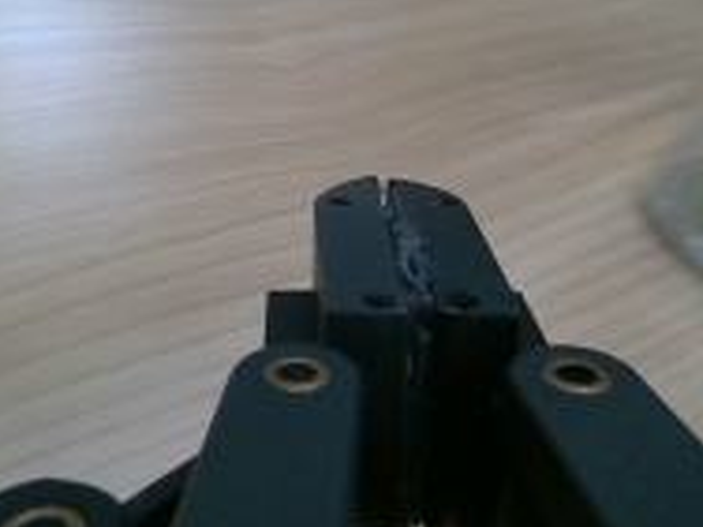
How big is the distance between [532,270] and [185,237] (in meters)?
0.085

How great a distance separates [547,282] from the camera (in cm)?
20.2

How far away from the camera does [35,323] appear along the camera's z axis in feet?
0.516

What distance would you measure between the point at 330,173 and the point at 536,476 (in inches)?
5.72

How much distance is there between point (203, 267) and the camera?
178 mm

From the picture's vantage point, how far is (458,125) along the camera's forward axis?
23.5 cm

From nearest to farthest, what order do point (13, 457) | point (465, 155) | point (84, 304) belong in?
point (13, 457) < point (84, 304) < point (465, 155)

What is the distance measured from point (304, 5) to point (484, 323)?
19.9 cm

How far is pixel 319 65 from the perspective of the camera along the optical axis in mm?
237

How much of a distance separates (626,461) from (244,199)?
0.141m

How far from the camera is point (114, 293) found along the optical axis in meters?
0.167

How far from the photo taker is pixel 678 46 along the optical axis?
0.300 metres

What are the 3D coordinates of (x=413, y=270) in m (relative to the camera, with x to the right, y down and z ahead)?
(0.007, 0.001, 0.092)

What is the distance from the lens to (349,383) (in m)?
0.074

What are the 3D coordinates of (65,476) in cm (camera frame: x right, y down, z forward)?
(-5.0, 3.7, 13.9)

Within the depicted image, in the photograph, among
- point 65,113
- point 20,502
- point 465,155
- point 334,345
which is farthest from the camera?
point 465,155

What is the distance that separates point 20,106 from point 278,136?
0.065 meters

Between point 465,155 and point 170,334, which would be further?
point 465,155

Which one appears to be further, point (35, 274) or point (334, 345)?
point (35, 274)

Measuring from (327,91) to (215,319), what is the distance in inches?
3.50

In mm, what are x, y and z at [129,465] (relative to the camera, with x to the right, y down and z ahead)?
(-40, 36, 144)

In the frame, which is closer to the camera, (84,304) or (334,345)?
(334,345)

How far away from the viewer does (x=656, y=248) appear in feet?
0.725
